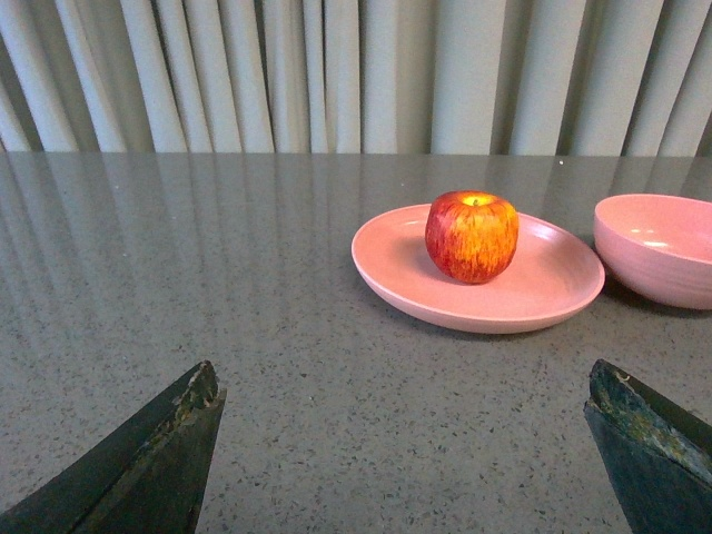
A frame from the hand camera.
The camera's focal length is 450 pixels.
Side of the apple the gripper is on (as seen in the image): left
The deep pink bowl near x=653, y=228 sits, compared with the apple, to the right in the photo.
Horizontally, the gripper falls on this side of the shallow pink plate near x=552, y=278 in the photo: left
